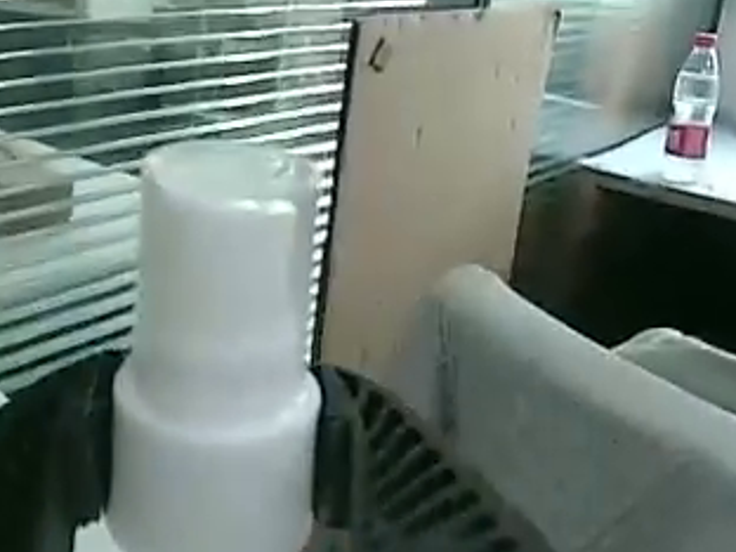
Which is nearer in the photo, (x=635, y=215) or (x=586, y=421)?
(x=586, y=421)

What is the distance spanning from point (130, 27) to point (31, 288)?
0.245m

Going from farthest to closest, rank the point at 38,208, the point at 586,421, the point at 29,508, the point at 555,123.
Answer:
1. the point at 555,123
2. the point at 38,208
3. the point at 586,421
4. the point at 29,508

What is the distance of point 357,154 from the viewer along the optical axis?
3.653ft

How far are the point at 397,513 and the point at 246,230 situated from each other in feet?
0.108

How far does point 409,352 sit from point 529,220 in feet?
3.349

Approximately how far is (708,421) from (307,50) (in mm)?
693

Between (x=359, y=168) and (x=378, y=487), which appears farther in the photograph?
(x=359, y=168)

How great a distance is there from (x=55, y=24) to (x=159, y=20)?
11.4 centimetres

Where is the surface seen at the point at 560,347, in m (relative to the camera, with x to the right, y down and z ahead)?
(0.097, 0.036, 0.558)

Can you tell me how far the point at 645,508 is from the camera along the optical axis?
51.7cm

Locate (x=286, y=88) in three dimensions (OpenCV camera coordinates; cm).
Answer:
(-8.4, -19.5, 109.2)

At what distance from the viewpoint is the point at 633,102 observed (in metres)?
1.803

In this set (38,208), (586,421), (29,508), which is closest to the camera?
(29,508)

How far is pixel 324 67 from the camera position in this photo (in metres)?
1.129

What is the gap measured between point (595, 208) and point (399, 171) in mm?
685

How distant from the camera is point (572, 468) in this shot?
54.3 centimetres

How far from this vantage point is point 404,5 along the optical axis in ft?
3.947

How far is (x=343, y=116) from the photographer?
109.4 centimetres

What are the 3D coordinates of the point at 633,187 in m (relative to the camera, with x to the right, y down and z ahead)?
(0.389, -0.132, 1.623)

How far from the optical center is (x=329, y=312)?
1.166 meters

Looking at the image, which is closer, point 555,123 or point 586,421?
point 586,421

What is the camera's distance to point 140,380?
12.0cm
